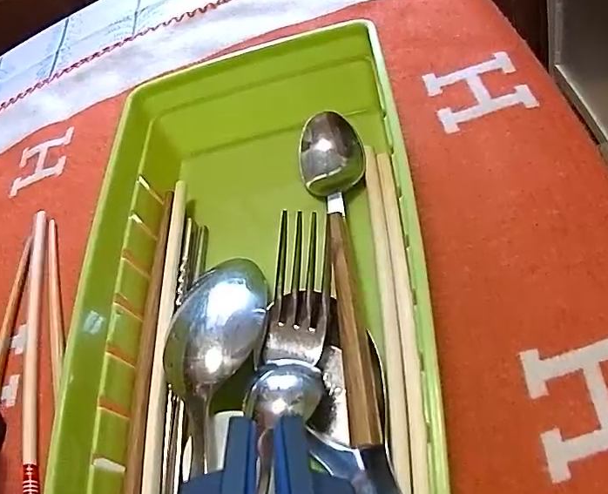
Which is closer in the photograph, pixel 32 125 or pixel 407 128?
pixel 407 128

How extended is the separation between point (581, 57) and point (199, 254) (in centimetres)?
89.1

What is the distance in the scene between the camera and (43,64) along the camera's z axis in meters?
0.42

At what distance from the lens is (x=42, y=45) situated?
1.487 ft

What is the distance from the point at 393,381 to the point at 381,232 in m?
0.06

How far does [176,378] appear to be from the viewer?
18.2 cm

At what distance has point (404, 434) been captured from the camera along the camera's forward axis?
0.15 meters

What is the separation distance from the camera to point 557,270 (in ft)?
0.58

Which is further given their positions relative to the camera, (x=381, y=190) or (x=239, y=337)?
(x=381, y=190)

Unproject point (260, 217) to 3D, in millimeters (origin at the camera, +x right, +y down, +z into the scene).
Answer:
(-19, -13, 229)

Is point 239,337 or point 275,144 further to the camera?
point 275,144

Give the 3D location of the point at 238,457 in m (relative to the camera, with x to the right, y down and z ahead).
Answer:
(-0.013, 0.042, 0.099)

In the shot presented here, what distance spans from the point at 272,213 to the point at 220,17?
7.60 inches

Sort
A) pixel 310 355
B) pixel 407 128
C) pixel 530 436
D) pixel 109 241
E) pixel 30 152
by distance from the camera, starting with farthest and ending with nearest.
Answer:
pixel 30 152 > pixel 407 128 > pixel 109 241 > pixel 310 355 > pixel 530 436

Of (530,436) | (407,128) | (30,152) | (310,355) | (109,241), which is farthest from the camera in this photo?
(30,152)

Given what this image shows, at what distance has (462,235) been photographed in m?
0.20

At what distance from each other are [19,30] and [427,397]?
37.73 inches

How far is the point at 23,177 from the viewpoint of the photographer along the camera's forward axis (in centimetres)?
31.8

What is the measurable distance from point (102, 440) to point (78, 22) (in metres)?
0.43

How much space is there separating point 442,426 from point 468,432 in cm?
4.8

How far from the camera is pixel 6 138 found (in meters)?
0.36

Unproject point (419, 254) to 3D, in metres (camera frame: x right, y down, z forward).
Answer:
(0.032, 0.002, 0.144)

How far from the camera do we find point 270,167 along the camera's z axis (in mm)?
244
